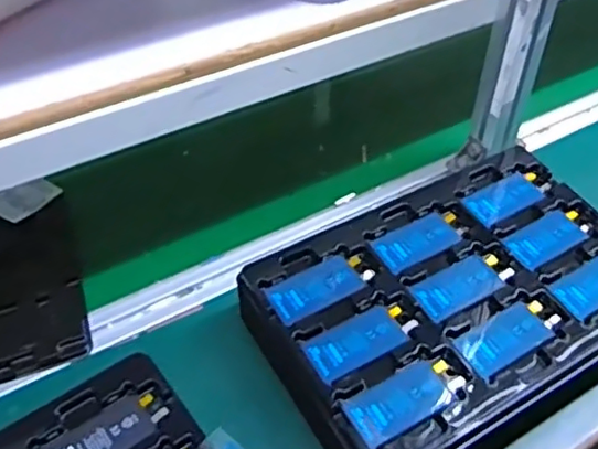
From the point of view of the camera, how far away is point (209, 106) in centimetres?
57.4

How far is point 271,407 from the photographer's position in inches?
23.06

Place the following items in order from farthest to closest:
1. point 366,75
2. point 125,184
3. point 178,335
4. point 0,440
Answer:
1. point 366,75
2. point 125,184
3. point 178,335
4. point 0,440

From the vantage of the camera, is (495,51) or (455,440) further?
(495,51)

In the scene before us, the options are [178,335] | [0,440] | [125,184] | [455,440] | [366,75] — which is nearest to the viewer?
[455,440]

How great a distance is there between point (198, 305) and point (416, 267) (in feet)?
0.687

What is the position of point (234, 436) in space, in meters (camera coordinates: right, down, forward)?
(-0.050, 0.169, 0.569)

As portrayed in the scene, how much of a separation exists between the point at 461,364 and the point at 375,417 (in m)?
0.085

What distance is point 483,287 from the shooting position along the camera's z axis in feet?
1.968

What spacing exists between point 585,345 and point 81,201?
0.513 m

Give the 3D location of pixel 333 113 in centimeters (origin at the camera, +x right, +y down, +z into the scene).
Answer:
(5.7, -17.8, 110.2)

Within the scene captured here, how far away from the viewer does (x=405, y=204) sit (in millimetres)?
661

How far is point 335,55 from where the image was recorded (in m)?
0.603

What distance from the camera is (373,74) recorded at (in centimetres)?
108.2

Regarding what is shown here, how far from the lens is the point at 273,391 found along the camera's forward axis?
0.598 metres

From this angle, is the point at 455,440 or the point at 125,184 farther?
the point at 125,184

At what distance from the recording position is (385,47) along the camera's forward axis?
626 millimetres

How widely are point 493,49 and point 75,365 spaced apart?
0.488 metres

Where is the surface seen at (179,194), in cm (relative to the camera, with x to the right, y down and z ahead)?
(-13.4, -3.4, 80.9)

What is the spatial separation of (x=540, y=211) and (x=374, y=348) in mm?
229

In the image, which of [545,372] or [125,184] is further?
[125,184]

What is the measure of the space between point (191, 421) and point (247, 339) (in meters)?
0.089

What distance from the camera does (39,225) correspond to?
0.729 meters
